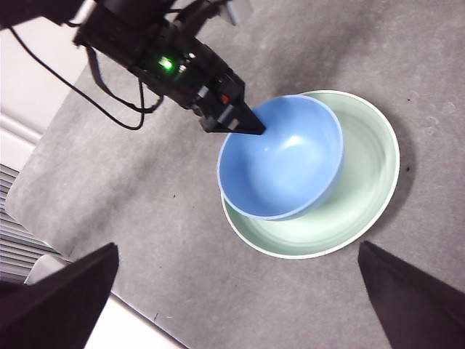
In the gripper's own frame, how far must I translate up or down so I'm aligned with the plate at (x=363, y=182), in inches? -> 2.3 inches down
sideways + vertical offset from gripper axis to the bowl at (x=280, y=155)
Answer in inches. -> 1.9 inches right, 1.9 inches down
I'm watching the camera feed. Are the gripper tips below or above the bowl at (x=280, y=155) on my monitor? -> below
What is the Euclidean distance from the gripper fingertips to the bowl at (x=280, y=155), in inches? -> 10.9 inches
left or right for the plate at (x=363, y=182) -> right
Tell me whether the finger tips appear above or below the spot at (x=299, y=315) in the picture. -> above
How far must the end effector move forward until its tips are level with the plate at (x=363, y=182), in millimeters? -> 207 millimeters
